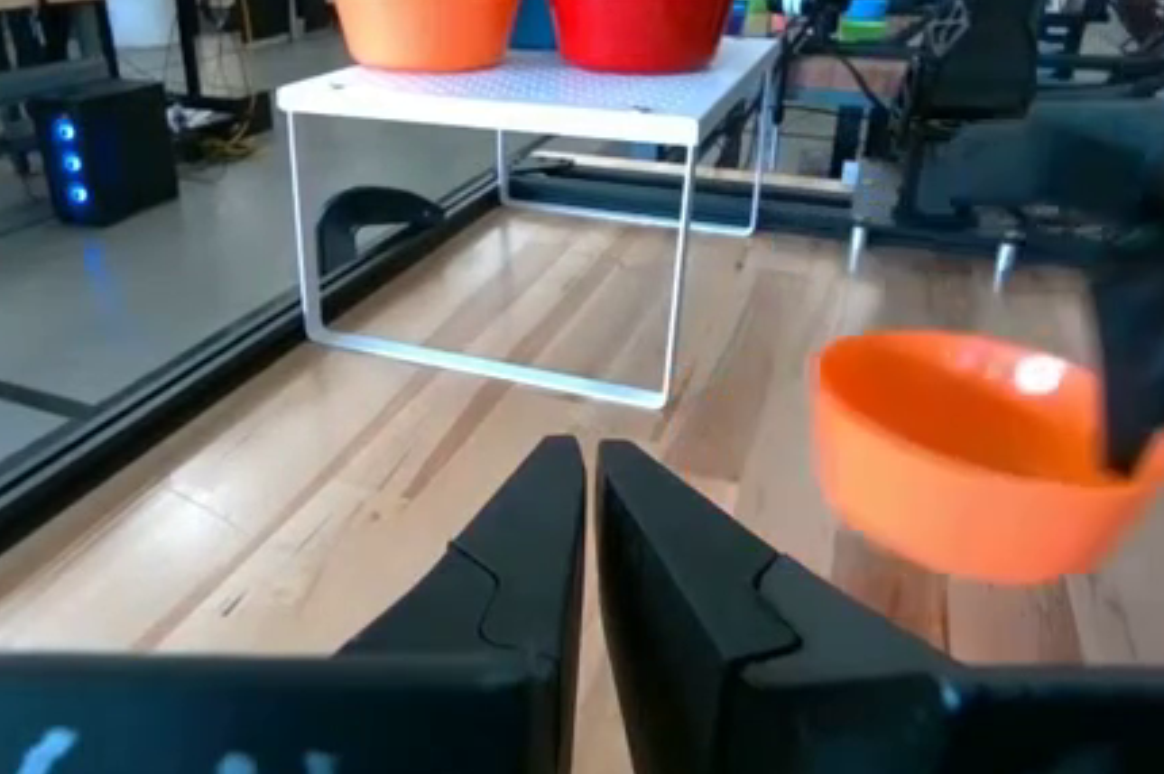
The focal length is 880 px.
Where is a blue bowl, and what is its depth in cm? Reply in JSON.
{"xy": [531, 31], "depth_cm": 56.7}
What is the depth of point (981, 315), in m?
0.560
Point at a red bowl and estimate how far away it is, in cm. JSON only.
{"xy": [645, 31], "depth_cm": 48.3}
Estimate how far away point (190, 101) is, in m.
3.549
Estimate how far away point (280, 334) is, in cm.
50.7
